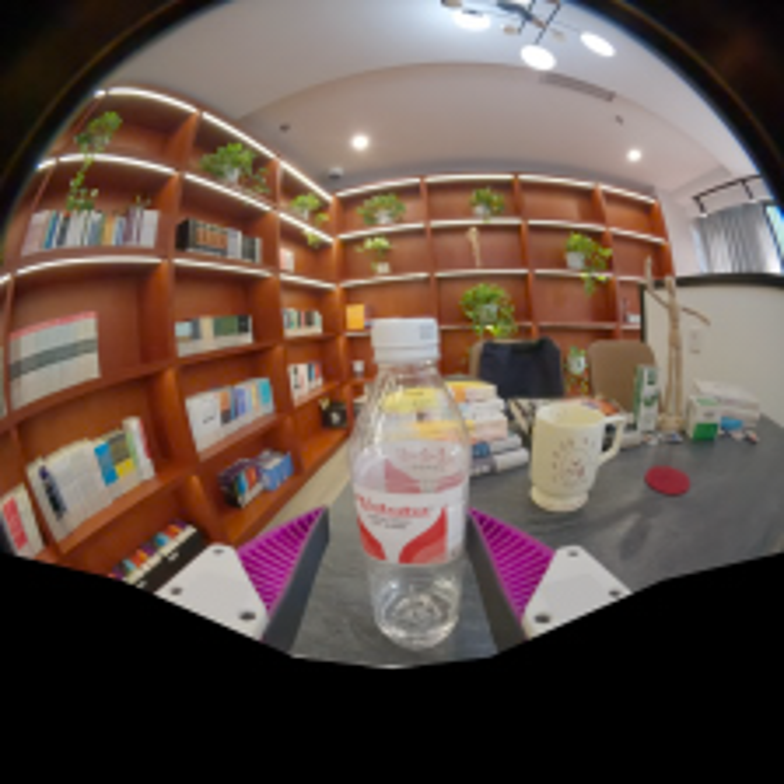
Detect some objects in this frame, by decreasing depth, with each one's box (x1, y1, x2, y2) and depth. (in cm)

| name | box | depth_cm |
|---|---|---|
| green potted plant | [357, 234, 392, 273] | 236.0 |
| green potted plant | [357, 192, 406, 224] | 221.8 |
| green potted plant | [458, 284, 518, 340] | 219.6 |
| green potted plant | [564, 346, 588, 396] | 217.6 |
| green potted plant | [469, 186, 504, 220] | 204.5 |
| green potted plant | [567, 231, 612, 298] | 192.2 |
| wooden bookshelf | [0, 84, 672, 574] | 146.8 |
| green potted plant | [200, 144, 270, 192] | 107.1 |
| brown chair | [588, 340, 654, 413] | 96.1 |
| green and white box | [634, 364, 658, 434] | 44.7 |
| white mug | [532, 402, 626, 511] | 27.8 |

